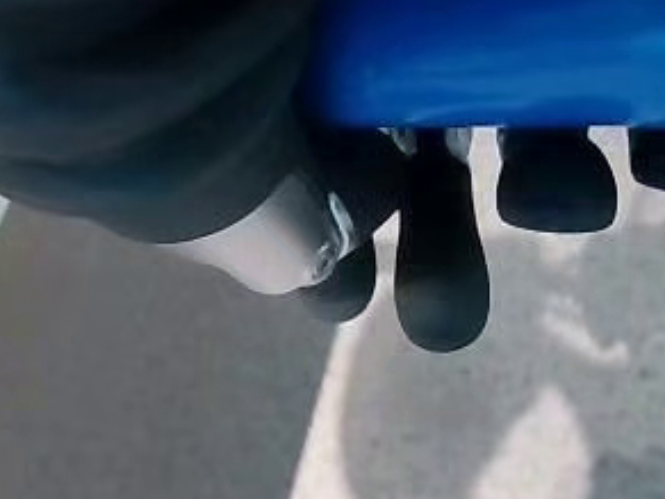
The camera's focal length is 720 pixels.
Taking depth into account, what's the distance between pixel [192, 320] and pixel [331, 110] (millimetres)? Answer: 423 millimetres.
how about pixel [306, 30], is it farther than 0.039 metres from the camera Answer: Yes.
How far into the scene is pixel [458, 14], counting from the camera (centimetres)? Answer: 8.2 centimetres.
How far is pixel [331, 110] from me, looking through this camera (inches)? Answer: 3.9 inches.
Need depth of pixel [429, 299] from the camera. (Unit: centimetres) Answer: 12.4 centimetres.
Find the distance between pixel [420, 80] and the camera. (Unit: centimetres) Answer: 8.8 centimetres.
